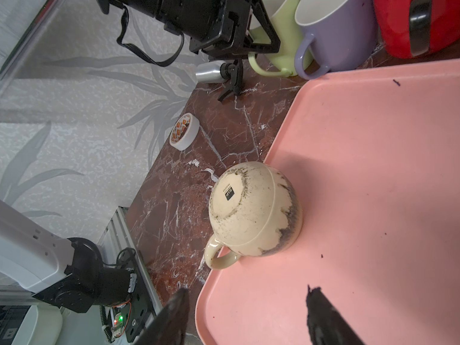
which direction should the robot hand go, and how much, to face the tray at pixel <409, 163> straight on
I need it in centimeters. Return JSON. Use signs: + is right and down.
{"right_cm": 16.3, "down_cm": -1.4}
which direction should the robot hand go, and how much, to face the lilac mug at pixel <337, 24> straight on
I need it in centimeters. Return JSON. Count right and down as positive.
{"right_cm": 11.0, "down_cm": -13.4}
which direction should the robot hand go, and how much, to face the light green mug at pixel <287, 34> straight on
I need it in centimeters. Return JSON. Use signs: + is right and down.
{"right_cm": 6.5, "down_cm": -13.3}
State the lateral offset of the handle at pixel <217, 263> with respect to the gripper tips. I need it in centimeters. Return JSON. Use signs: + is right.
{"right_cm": -3.2}
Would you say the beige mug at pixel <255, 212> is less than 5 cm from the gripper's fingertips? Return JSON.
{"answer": false}
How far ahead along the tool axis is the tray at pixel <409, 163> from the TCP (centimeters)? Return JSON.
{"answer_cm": 12.1}
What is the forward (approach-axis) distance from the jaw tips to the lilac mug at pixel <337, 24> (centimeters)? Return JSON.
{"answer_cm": 22.2}
